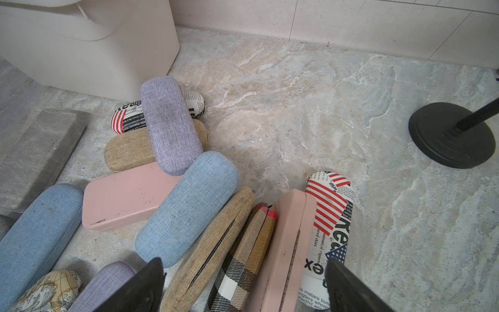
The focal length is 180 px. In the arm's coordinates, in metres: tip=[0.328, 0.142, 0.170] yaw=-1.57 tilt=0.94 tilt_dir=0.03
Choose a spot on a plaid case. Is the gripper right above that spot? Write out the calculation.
Plaid case: at (243, 260)
Spot straight below the gripper: (246, 263)
Error right in the picture ≈ -0.004 m
Error up in the picture ≈ 0.003 m
Picture right, in the arm's axes = (cos(yaw), sin(yaw)) = (cos(-1.57), sin(-1.57)) = (0.001, -1.000)
Picture up, in the arm's axes = (-sin(yaw), cos(yaw)) = (1.000, 0.001)
Move = error right · picture right + error up · picture up = -0.004 · (0.001, -1.000) + 0.003 · (1.000, 0.001) = (0.003, 0.004) m
Goal = tip + move = (0.328, 0.142) + (0.003, 0.004) = (0.331, 0.146) m
Distance to move = √(0.003² + 0.004²) = 0.005 m
Lined up (within 0.02 m)? 0.005 < 0.02, so yes
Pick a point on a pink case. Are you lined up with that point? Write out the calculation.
Pink case: at (123, 197)
Spot straight below the gripper: (246, 263)
Error right in the picture ≈ -0.174 m
Error up in the picture ≈ 0.076 m
Picture right, in the arm's axes = (cos(yaw), sin(yaw)) = (cos(-1.57), sin(-1.57)) = (0.001, -1.000)
Picture up, in the arm's axes = (-sin(yaw), cos(yaw)) = (1.000, 0.001)
Move = error right · picture right + error up · picture up = -0.174 · (0.001, -1.000) + 0.076 · (1.000, 0.001) = (0.076, 0.174) m
Goal = tip + move = (0.328, 0.142) + (0.076, 0.174) = (0.404, 0.316) m
Distance to move = √(0.076² + 0.174²) = 0.190 m
Lined up (within 0.02 m)? 0.190 ≥ 0.02, so no
